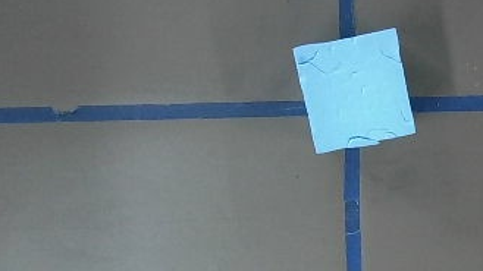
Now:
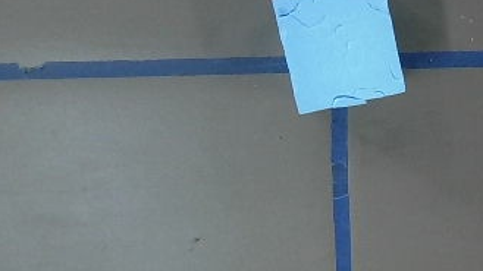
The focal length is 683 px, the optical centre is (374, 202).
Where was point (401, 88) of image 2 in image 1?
[411, 130]
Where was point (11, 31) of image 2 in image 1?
[46, 77]
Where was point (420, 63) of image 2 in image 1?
[428, 107]
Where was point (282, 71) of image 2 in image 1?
[301, 114]
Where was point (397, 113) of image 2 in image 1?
[407, 153]
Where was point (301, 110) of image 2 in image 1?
[318, 150]
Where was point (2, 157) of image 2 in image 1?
[33, 194]
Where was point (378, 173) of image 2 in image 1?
[388, 210]
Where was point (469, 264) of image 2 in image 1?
out of view
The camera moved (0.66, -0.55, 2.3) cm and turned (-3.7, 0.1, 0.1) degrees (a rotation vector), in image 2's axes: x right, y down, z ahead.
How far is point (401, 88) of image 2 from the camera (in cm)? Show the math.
In image 1: (411, 130)
Lens distortion: small
With the camera's turn undone = (411, 130) rotated by (3.7, -0.1, -0.1) degrees = (410, 85)
Shift in x = 410 - 401 = 9 px, too small to triangulate
Estimated depth ~ 36.1 cm
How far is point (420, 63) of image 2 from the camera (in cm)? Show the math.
In image 1: (428, 107)
Lens distortion: small
With the camera's turn undone = (428, 107) rotated by (3.7, -0.1, -0.1) degrees = (427, 61)
Shift in x = 427 - 420 = 7 px, too small to triangulate
Estimated depth ~ 41.8 cm
